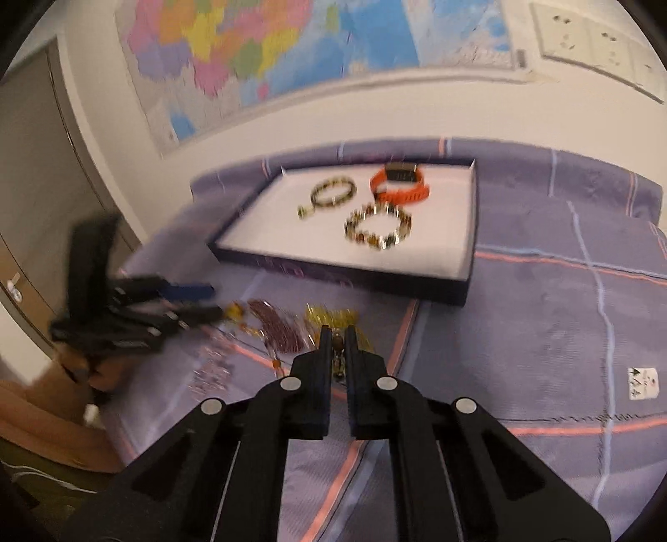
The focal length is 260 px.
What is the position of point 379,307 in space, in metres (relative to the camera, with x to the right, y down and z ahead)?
(0.035, 0.030, 0.199)

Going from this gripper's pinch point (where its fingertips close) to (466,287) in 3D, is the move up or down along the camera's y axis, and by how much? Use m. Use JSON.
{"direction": "up", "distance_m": 0.024}

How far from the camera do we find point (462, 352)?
150 millimetres

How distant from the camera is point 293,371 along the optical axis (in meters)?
0.089

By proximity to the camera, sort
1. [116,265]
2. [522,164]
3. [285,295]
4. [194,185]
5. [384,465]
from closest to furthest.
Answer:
[384,465], [285,295], [522,164], [194,185], [116,265]

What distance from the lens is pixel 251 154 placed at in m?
0.502

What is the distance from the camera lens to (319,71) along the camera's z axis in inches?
12.40

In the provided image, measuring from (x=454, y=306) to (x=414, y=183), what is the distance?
17.7 centimetres

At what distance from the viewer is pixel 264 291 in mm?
250

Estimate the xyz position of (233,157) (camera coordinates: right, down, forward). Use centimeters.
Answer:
(-24.2, -26.3, 52.9)

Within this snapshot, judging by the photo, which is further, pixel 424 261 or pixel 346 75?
pixel 346 75

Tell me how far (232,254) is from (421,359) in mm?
230

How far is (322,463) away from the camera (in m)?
0.122

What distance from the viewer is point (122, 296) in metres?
0.191

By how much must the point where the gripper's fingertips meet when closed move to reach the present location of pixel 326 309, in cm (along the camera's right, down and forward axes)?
(-0.9, -0.3, 8.2)

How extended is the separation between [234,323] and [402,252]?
0.172 m

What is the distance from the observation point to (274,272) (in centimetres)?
26.5

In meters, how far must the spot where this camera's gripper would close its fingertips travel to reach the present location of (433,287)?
0.084

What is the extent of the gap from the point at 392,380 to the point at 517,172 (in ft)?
1.140

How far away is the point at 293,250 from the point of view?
0.280 m

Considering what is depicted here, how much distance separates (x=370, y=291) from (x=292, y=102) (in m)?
0.366

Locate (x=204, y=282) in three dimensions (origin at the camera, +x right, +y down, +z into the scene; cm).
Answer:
(-16.7, 1.7, 29.4)

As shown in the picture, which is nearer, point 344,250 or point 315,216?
point 344,250

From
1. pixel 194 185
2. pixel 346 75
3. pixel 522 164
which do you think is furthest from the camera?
pixel 194 185

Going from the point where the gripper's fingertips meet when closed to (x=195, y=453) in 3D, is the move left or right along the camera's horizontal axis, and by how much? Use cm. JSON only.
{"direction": "left", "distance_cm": 3.7}

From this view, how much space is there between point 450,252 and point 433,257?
17 mm

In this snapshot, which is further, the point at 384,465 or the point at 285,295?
the point at 285,295
